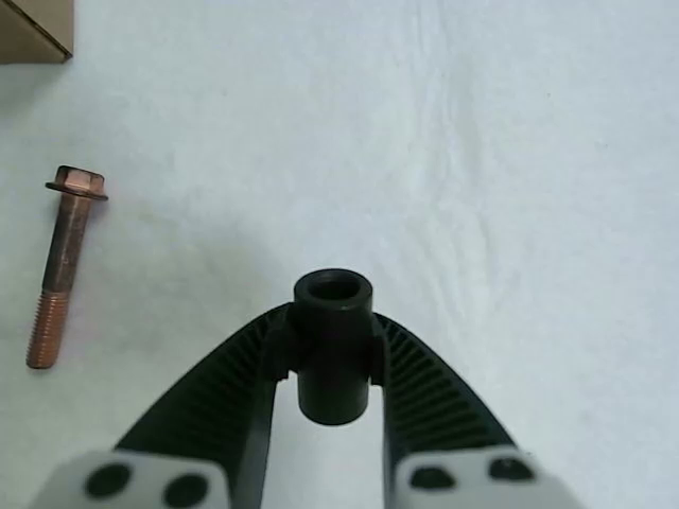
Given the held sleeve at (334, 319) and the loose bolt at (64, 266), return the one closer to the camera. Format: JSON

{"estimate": "held sleeve"}

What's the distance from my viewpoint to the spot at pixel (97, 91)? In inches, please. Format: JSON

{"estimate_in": 7.3}

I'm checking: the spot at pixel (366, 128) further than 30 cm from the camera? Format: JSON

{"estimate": false}

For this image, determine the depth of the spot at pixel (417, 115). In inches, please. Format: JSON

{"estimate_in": 7.3}

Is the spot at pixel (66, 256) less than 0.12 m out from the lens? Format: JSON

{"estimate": false}

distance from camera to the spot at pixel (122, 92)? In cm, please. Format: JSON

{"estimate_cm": 18.6}

